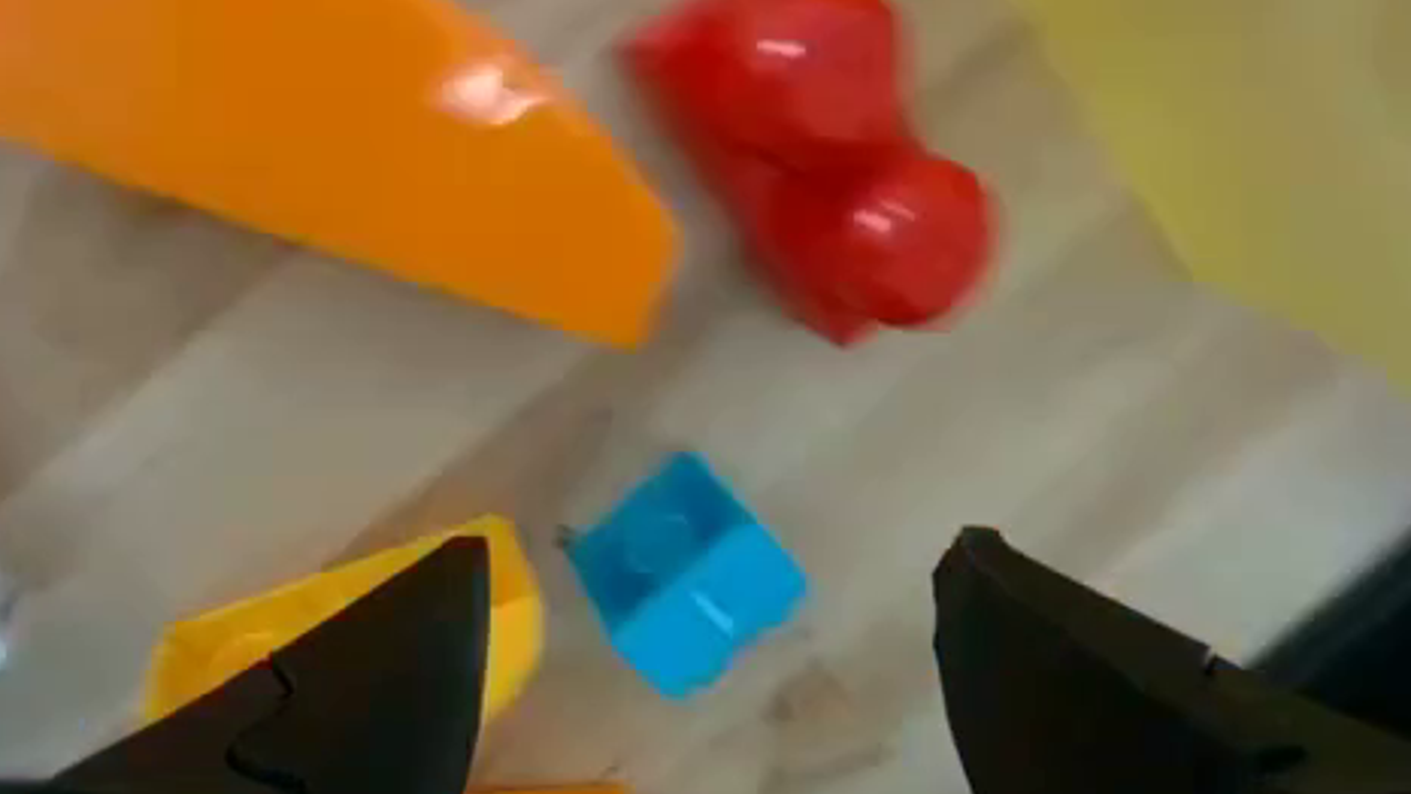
Which border of the frame, right or left, lies furthest from the orange wedge at 298,92?
Answer: right
Which side of the blue brick at 682,568, left or right in the image, would need padding to protect it from a sideways knock against the orange wedge at 298,92?
Answer: left
